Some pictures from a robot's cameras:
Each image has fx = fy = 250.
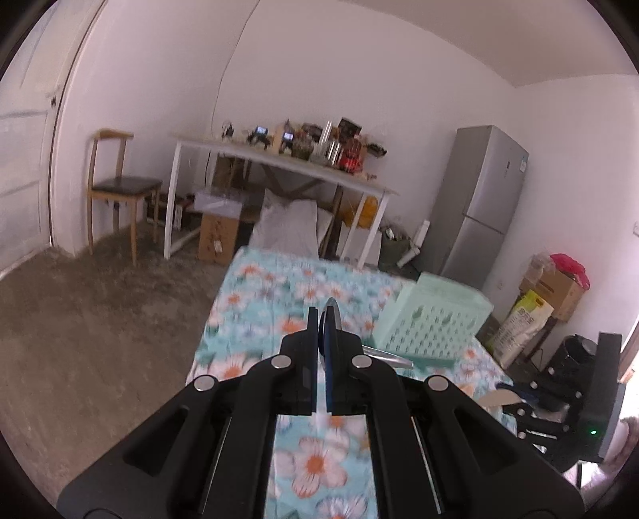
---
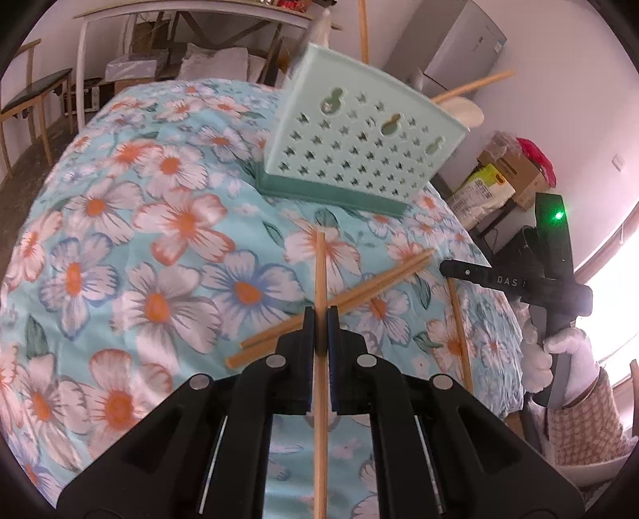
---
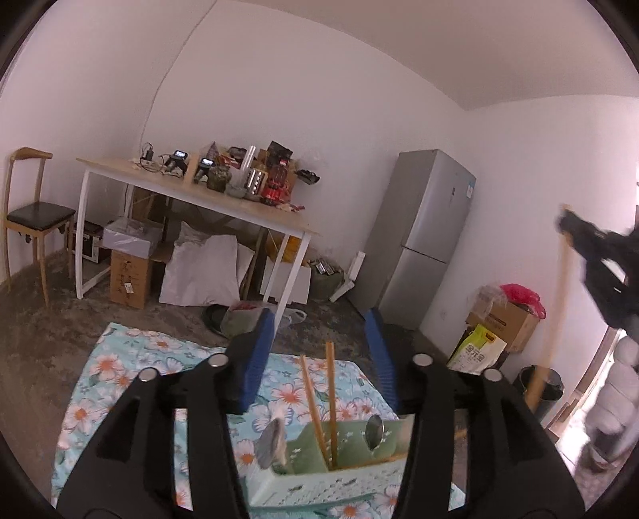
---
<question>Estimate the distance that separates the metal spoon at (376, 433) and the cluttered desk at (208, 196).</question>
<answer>approx. 96.4 cm</answer>
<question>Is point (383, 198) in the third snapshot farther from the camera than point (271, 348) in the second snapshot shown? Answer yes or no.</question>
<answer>yes</answer>
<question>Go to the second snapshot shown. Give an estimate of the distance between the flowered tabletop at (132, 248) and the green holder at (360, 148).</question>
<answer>approx. 19.9 cm</answer>
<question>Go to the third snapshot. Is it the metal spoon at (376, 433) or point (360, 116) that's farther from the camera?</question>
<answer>point (360, 116)</answer>
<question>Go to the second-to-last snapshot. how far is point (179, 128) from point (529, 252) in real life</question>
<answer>approx. 156.4 cm</answer>
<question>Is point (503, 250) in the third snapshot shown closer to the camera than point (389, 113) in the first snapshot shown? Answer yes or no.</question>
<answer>yes</answer>
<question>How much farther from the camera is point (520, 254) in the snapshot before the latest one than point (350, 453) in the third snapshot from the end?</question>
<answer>88.5 cm</answer>
